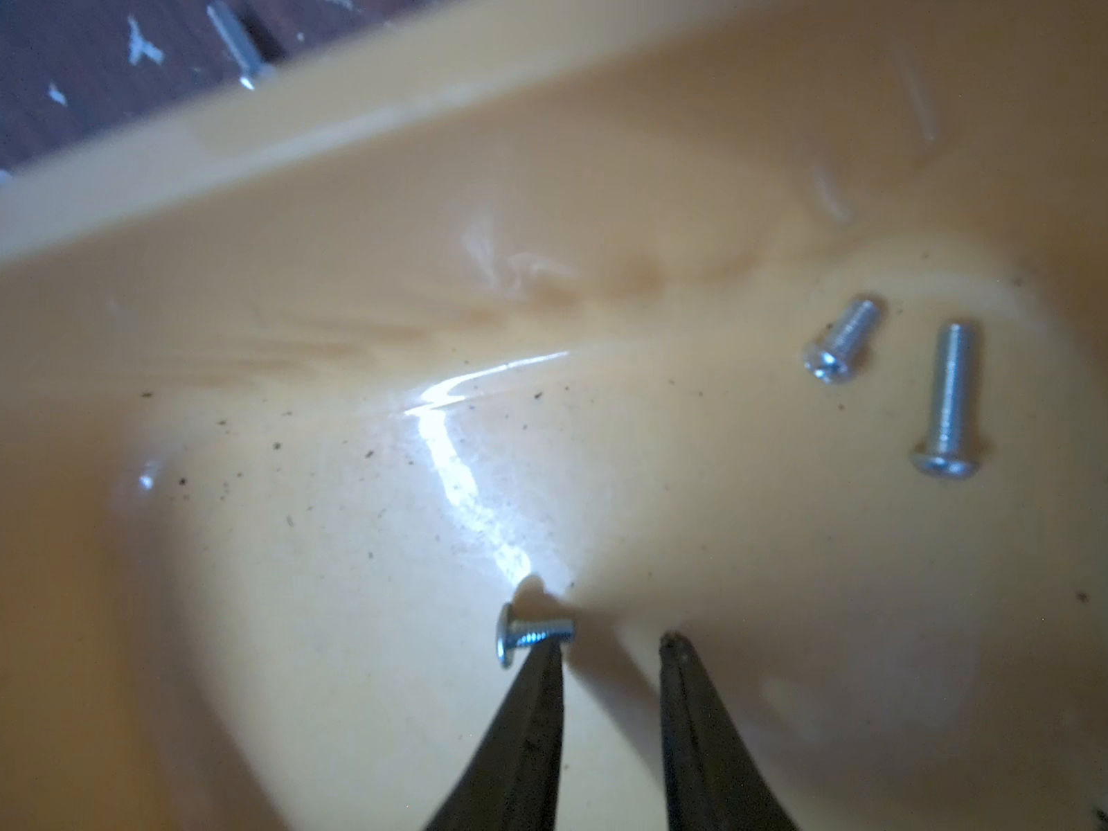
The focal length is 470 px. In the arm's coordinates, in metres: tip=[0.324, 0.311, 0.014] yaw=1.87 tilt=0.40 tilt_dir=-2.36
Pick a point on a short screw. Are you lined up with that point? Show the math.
Short screw: at (827, 356)
Spot straight below the gripper: (609, 660)
Error right in the picture ≈ 0.040 m
Error up in the picture ≈ 0.061 m
Picture right, in the arm's axes = (cos(yaw), sin(yaw)) = (cos(1.87), sin(1.87)) = (-0.295, 0.956)
Picture up, in the arm's axes = (-sin(yaw), cos(yaw)) = (-0.956, -0.295)
Move = error right × picture right + error up × picture up = 0.040 × (-0.295, 0.956) + 0.061 × (-0.956, -0.295) = (-0.070, 0.020) m
Target = tip + move = (0.324, 0.311) + (-0.070, 0.020) = (0.254, 0.331) m
Distance to move = √((-0.070)² + 0.020²) = 0.073 m
Lined up (within 0.02 m)? 0.073 ≥ 0.02, so no
